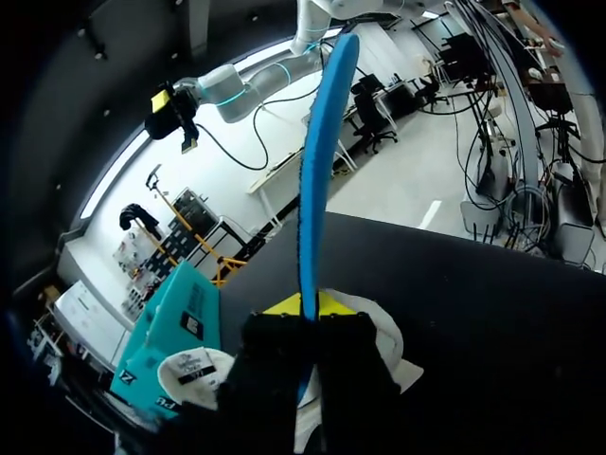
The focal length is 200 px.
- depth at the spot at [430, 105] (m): 2.9
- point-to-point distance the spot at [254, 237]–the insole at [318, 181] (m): 3.1
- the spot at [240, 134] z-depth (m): 2.8
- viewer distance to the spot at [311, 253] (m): 0.1
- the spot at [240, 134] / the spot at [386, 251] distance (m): 3.1
